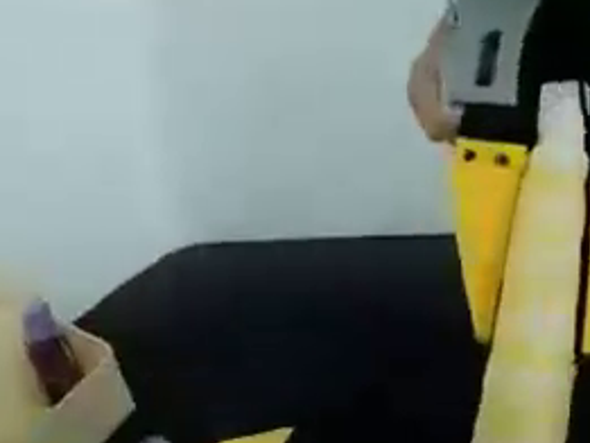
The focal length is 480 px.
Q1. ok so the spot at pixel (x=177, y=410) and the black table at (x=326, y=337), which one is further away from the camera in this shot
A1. black table at (x=326, y=337)

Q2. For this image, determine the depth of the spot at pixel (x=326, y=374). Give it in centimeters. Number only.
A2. 37.2

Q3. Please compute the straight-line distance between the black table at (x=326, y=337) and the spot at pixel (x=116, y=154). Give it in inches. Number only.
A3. 17.2

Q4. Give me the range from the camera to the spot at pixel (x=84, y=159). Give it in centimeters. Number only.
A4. 62.1

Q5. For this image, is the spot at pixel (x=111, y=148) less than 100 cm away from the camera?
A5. Yes.

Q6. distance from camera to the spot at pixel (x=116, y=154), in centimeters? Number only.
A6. 67.6

